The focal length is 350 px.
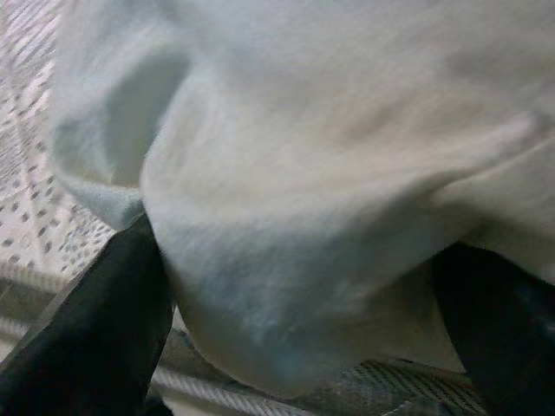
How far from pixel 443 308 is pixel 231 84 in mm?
74

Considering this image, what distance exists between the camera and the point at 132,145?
94mm

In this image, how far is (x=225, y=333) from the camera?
0.07 meters

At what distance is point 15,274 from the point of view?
0.825 feet

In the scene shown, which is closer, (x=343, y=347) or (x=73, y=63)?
(x=343, y=347)

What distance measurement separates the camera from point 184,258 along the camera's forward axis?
7.1 cm

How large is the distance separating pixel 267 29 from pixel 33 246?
0.26 metres

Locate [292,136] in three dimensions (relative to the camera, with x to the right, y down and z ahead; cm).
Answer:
(0.3, -1.4, 7.4)

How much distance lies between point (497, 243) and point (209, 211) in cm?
5.5

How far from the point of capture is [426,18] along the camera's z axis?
0.228 ft

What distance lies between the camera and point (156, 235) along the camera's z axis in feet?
0.24

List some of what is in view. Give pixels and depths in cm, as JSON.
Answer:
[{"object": "pillow", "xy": [329, 172], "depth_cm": 6.7}]

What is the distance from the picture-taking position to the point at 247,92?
0.08m

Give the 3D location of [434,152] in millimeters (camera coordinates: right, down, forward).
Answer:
(29, -10, 64)

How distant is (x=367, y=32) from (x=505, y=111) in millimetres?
30

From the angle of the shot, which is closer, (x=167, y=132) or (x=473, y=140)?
(x=473, y=140)

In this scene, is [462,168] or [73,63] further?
[73,63]

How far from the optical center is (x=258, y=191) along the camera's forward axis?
0.07m
